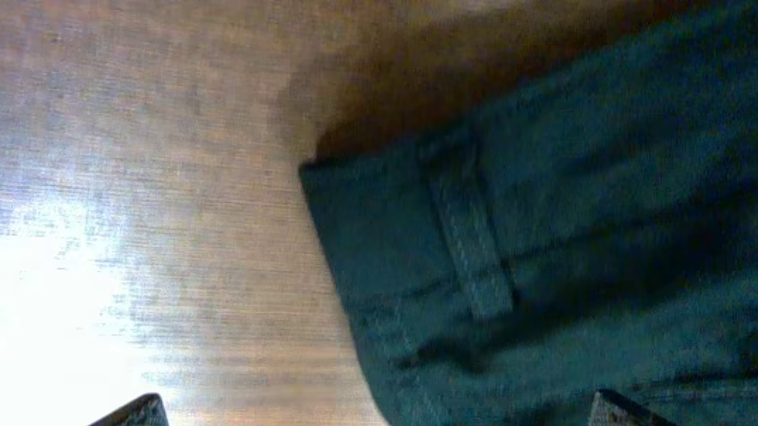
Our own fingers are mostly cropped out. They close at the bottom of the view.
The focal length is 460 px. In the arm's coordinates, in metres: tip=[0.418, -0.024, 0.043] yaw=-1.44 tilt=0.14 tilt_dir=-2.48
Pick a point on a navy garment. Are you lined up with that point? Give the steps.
Navy garment: pixel (576, 241)
Going straight down, the gripper lands at: (369, 289)
Offset right in the image: about 0.056 m
Offset up in the image: about 0.015 m
Image right, in the arm's axes = (cos(yaw), sin(yaw)) = (cos(-1.44), sin(-1.44)) = (0.130, -0.991)
Image up, in the arm's axes = (-sin(yaw), cos(yaw)) = (0.991, 0.130)
Move = offset right * image right + offset up * image up = 0.056 * (0.130, -0.991) + 0.015 * (0.991, 0.130) = (0.022, -0.054) m
Goal = tip + move = (0.418, -0.024) + (0.022, -0.054) = (0.440, -0.078) m
Distance to move = sqrt(0.022^2 + (-0.054)^2) = 0.058 m
Lined up (within 0.02 m)? 0.058 >= 0.02, so no
